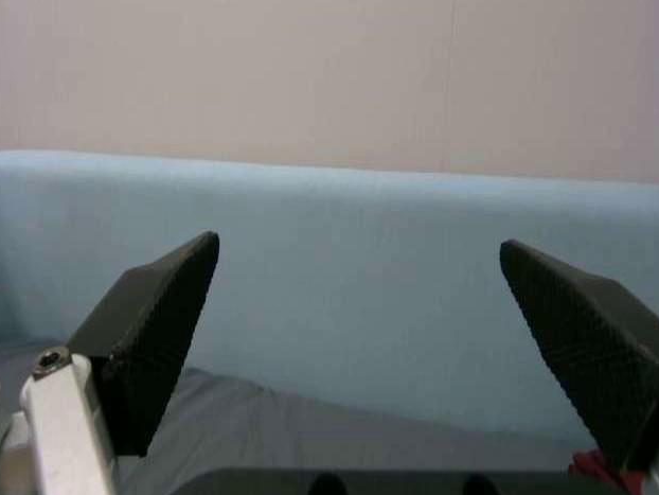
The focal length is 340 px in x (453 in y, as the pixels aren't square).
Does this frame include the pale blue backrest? yes
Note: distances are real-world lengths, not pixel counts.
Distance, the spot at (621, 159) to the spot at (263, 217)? approximately 0.456 m
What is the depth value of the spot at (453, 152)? approximately 0.469 m
